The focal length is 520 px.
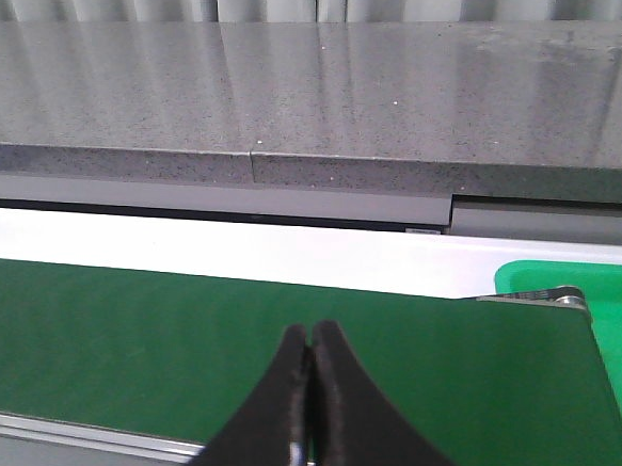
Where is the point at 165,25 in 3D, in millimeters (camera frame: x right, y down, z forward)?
(-312, -448, 1129)

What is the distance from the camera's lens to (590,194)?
536 millimetres

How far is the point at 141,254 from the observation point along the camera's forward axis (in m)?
0.591

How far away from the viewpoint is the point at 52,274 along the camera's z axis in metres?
0.452

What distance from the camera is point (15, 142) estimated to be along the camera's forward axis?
0.628 m

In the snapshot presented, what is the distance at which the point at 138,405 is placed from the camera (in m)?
0.335

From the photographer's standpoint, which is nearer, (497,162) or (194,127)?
(497,162)

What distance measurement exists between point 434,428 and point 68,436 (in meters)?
0.223

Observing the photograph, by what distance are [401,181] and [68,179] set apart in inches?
15.97

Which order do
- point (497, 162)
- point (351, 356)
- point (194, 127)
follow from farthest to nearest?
point (194, 127) → point (497, 162) → point (351, 356)

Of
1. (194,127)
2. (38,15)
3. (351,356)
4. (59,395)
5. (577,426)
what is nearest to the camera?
(351,356)

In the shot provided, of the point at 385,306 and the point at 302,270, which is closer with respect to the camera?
the point at 385,306

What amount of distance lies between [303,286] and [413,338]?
0.098 metres

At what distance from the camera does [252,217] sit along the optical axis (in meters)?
0.642

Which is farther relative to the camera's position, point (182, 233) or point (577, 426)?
point (182, 233)

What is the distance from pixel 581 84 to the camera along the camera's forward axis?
28.26 inches

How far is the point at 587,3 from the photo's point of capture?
103.9 centimetres

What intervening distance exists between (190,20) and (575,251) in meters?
0.966

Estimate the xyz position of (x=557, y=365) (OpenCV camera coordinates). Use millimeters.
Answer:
(161, 86, 348)

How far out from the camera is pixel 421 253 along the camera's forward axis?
1.878ft

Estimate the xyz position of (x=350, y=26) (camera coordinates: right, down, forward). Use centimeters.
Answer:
(8.1, -42.3, 106.9)

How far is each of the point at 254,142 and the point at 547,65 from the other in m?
0.489

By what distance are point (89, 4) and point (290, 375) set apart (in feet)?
4.417
